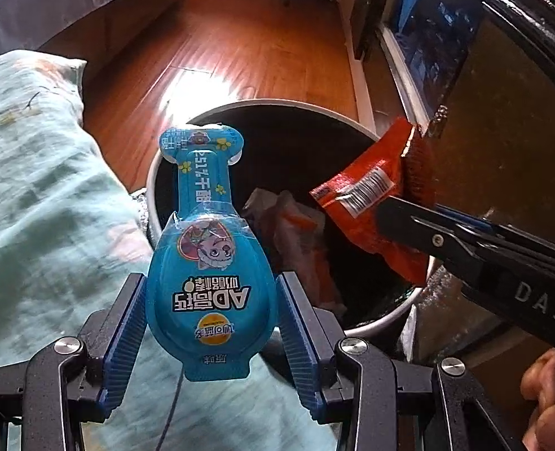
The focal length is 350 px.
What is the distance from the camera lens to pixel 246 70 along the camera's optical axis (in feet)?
3.82

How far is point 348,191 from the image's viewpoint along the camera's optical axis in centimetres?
17.3

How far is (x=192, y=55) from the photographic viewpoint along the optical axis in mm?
1172

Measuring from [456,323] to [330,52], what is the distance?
132.7 cm

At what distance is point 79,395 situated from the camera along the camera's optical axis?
0.06 metres

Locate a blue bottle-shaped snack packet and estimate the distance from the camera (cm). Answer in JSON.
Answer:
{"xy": [210, 268], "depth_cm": 11.2}

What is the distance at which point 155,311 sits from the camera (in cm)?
10.7

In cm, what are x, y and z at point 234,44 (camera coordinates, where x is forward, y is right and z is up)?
(128.3, -15.4, 73.4)

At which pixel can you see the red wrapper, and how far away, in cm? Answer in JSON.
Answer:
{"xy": [368, 189], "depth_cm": 16.8}

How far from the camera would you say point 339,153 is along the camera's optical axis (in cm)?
30.6

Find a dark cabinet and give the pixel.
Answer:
[537, 59]

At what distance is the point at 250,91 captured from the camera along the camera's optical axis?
1.09 m

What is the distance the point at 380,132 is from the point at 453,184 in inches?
16.13

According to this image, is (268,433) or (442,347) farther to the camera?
(442,347)

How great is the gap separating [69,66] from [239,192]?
0.23 m

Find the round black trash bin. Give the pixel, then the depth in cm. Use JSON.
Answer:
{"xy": [282, 146], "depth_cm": 30.9}

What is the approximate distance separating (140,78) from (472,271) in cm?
117.5

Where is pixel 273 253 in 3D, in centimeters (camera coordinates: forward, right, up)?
(31.2, -0.4, -2.5)

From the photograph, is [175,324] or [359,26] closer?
[175,324]

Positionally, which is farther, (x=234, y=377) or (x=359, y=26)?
(x=359, y=26)

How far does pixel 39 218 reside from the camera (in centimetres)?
14.5
